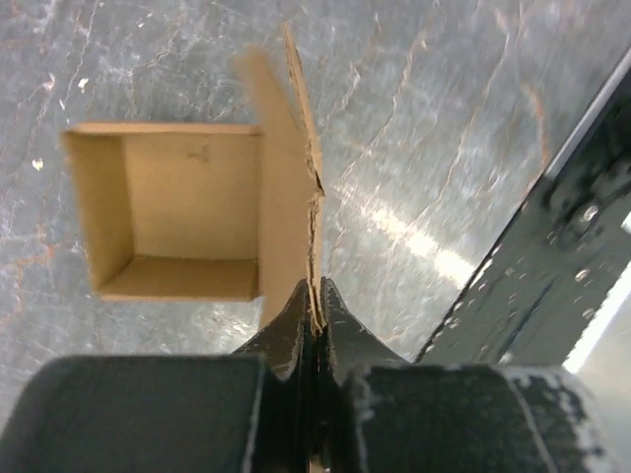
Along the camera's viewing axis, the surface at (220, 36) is 30.9 cm out.
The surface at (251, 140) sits 29.1 cm from the camera.
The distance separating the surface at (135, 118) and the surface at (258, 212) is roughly 12.3 cm.
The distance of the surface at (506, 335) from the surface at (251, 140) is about 27.3 cm.
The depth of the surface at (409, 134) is 32.7 cm.
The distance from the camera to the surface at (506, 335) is 33.9 cm.
